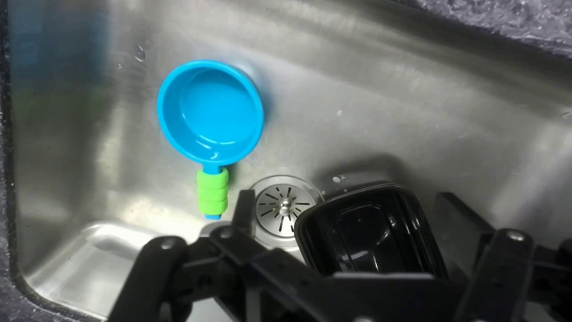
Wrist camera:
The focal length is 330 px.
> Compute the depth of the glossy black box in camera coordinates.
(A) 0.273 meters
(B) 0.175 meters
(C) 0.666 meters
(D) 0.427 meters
D
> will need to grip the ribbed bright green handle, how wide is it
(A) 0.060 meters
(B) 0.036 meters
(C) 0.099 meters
B
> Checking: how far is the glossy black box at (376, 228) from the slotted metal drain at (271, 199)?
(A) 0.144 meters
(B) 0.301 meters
A
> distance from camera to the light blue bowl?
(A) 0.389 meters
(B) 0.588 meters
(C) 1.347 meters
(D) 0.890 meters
A
